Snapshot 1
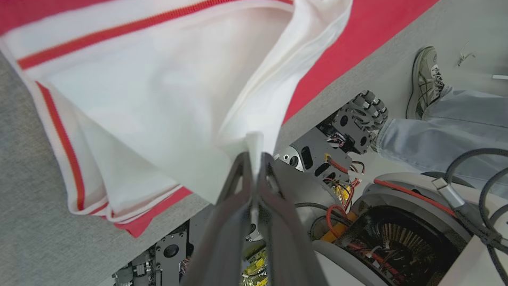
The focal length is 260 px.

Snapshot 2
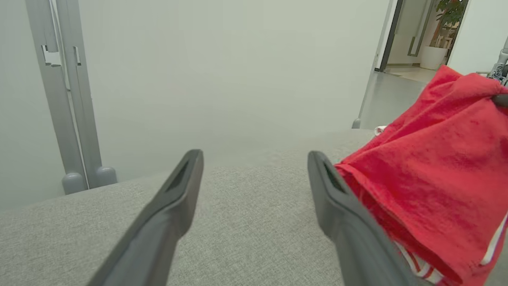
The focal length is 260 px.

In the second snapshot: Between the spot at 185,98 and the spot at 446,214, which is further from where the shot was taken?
the spot at 185,98
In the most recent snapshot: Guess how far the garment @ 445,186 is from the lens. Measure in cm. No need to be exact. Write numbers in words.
twenty-three centimetres
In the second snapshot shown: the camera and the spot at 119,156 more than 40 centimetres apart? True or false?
true
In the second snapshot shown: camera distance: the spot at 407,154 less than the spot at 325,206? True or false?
false
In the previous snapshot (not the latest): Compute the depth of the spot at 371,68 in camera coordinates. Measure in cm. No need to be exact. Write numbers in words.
twenty-eight centimetres
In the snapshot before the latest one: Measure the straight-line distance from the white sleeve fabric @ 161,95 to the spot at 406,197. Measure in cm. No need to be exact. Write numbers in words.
thirty centimetres
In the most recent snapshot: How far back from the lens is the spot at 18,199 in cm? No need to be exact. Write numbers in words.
fifty-one centimetres
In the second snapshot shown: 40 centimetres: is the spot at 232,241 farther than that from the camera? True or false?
false
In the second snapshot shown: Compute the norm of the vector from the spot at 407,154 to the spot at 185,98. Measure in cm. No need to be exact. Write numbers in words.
fifty-three centimetres
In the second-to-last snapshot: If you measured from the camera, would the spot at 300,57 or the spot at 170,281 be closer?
the spot at 300,57
